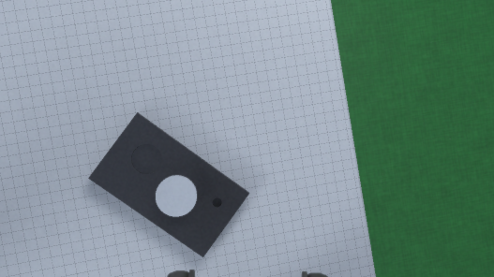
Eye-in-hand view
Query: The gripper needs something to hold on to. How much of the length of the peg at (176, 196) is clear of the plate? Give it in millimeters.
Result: 8
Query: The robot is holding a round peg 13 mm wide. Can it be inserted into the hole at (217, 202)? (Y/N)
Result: N.
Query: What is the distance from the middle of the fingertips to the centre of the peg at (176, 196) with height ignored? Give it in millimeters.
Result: 35
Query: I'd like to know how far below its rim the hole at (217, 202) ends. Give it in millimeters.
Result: 7
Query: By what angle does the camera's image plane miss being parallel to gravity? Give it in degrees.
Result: 85
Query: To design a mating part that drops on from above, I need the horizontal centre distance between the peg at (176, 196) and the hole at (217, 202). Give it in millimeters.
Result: 33
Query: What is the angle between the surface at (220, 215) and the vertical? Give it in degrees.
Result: 90
